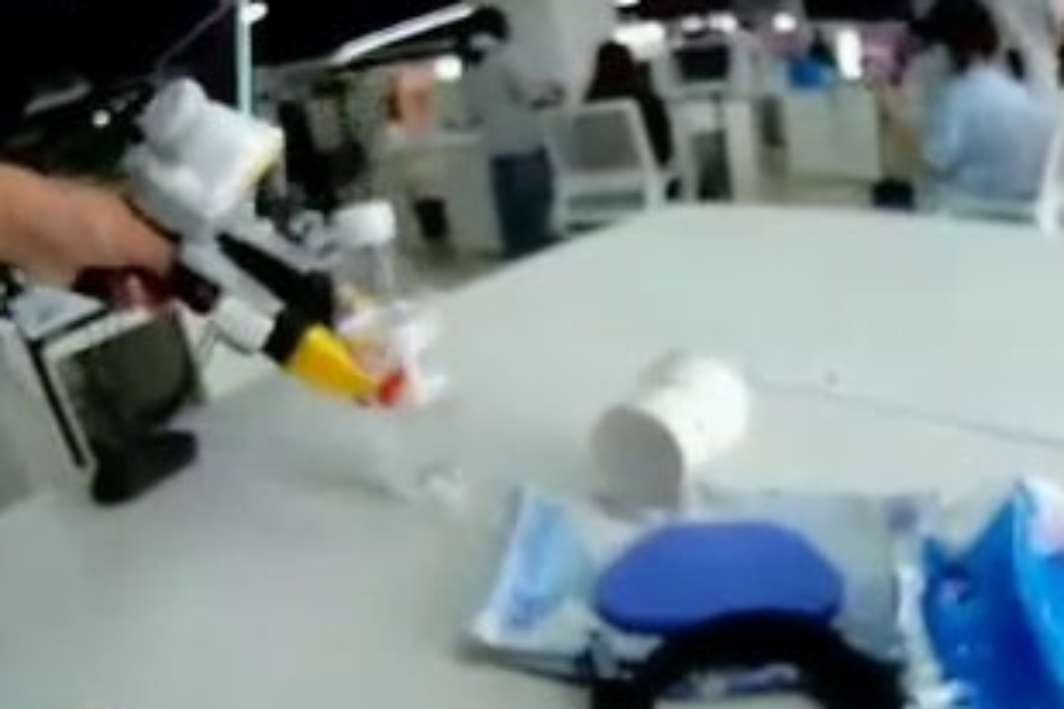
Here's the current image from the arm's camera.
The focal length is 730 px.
[request] Up or down in the image: which way must the paper cup move to reach the blue plastic packet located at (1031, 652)?
[reply] down
[request] Relative to the paper cup, tell me if the blue plastic packet is right or left in the image.
[reply] right
[request] If the blue plastic packet were pushed to the paper cup, would it move closer to the viewer or farther from the viewer?
[reply] farther
